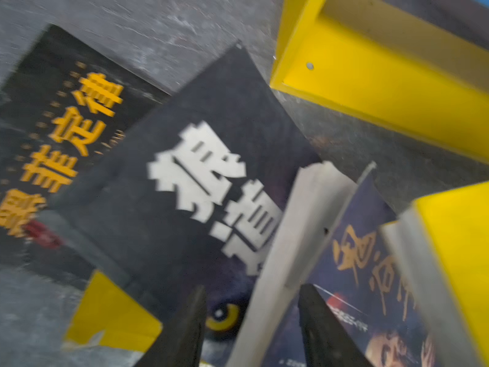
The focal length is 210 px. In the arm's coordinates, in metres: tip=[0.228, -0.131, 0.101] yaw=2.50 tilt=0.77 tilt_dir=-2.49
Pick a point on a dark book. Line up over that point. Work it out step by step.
Dark book: pixel (170, 214)
Going straight down, the gripper lands at: (231, 283)
Gap right in the picture: about -0.039 m
Gap up in the picture: about 0.039 m
Picture right, in the arm's axes = (cos(yaw), sin(yaw)) = (cos(2.50), sin(2.50)) = (-0.801, 0.598)
Picture up, in the arm's axes = (-sin(yaw), cos(yaw)) = (-0.598, -0.801)
Move = gap right * picture right + gap up * picture up = -0.039 * (-0.801, 0.598) + 0.039 * (-0.598, -0.801) = (0.008, -0.055) m
Target = tip + move = (0.228, -0.131) + (0.008, -0.055) = (0.236, -0.186) m
Length of the move = sqrt(0.008^2 + (-0.055)^2) = 0.056 m
Lined up before the move (within 0.02 m)? 0.056 >= 0.02, so no
